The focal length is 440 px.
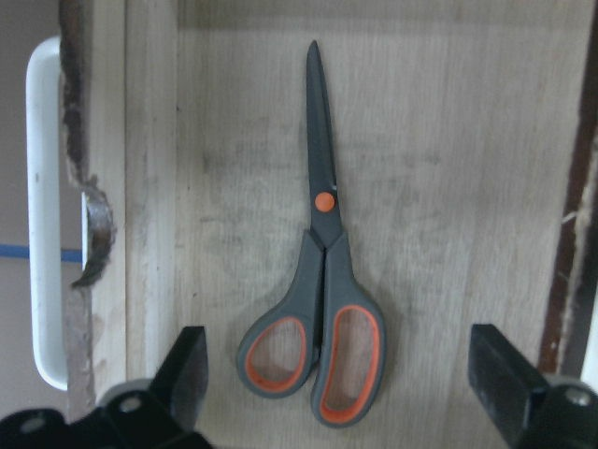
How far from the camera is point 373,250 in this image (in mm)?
229

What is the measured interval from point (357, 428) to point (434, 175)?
14.4 cm

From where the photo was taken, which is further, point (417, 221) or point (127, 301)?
point (417, 221)

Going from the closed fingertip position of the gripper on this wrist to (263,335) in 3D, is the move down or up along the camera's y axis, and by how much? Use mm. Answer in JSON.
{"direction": "down", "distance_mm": 20}

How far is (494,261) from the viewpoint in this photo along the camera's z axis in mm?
225

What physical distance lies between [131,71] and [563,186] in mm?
213

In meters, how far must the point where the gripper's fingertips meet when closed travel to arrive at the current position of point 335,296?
0.064

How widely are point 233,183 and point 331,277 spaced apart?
0.233 feet

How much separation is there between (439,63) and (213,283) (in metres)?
0.163

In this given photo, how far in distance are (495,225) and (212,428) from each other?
0.190 metres

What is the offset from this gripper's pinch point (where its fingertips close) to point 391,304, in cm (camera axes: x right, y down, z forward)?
(3.3, 0.4, 7.3)

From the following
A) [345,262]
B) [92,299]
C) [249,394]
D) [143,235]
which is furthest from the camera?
[249,394]

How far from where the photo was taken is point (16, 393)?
356mm

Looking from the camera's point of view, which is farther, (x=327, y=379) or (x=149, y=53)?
(x=327, y=379)

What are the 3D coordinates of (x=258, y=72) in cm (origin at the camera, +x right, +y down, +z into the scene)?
(-2.4, -7.7, 22.3)

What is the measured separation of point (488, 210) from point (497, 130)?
0.131ft

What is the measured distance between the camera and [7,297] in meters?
0.346

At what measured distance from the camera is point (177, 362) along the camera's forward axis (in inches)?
4.61

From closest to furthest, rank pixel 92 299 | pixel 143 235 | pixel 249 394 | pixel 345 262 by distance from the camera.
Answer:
1. pixel 92 299
2. pixel 143 235
3. pixel 345 262
4. pixel 249 394

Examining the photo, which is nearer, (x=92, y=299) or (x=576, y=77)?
(x=92, y=299)

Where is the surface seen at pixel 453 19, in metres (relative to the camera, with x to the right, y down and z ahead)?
(0.072, -0.100, 0.213)

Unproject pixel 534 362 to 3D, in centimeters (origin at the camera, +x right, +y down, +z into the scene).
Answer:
(12.1, 7.3, 23.0)

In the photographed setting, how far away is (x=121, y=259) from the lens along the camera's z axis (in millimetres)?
196

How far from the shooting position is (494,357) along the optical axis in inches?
4.88

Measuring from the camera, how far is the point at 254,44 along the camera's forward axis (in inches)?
8.69

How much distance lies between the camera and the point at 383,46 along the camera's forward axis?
21.7cm

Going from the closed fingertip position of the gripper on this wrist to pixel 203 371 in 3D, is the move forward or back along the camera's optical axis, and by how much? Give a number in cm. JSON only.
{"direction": "back", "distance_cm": 2.1}
